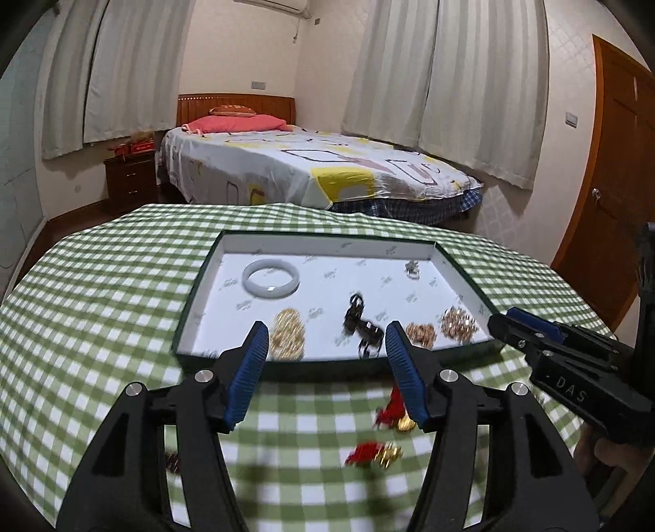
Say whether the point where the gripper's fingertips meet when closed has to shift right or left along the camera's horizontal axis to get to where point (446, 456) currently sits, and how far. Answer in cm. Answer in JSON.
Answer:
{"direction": "right", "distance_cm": 3.0}

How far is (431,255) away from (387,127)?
5.776ft

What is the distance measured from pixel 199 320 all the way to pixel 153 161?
2.03m

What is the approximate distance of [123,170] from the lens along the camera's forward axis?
137.7cm

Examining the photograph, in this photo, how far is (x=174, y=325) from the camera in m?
0.22

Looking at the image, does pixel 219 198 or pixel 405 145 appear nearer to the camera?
pixel 219 198

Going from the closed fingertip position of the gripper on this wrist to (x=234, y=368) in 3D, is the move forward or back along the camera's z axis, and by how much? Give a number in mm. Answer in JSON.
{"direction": "back", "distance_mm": 59}

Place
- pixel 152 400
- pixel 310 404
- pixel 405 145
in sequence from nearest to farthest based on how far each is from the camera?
pixel 152 400
pixel 310 404
pixel 405 145

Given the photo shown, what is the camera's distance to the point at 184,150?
1.26 m

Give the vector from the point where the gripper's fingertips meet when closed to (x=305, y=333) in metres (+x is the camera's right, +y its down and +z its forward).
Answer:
(-0.021, 0.032, 0.108)

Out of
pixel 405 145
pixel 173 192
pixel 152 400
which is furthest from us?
pixel 173 192

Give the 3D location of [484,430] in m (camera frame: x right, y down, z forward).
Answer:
(0.138, 0.147, 0.154)

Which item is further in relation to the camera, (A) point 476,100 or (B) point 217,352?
(A) point 476,100

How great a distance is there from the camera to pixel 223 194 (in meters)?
0.90

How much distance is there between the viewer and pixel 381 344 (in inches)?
9.32

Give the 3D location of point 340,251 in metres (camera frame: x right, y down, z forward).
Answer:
(0.019, -0.019, 0.368)

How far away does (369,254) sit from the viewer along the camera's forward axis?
1.239 feet

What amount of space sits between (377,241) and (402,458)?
0.29 m

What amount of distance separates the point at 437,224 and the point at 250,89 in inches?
92.70

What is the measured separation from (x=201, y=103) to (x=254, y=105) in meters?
0.60

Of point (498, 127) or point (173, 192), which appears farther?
point (173, 192)

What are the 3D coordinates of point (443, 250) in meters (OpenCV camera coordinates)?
(0.181, -0.022, 0.367)

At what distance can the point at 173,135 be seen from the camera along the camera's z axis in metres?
1.55

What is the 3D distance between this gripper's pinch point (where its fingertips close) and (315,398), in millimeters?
89

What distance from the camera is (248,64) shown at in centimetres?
194.2

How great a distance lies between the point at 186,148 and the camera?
1247 millimetres

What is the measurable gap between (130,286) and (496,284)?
0.56 m
